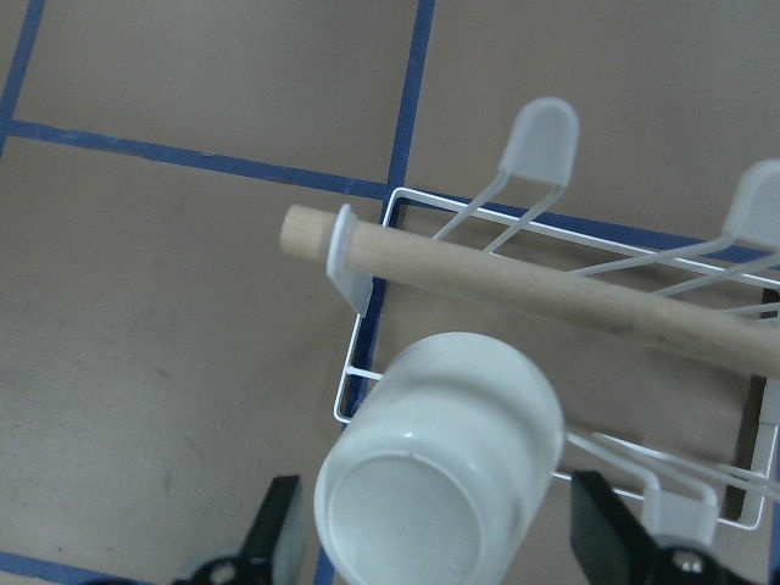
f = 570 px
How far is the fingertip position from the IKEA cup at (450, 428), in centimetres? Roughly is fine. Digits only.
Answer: 2
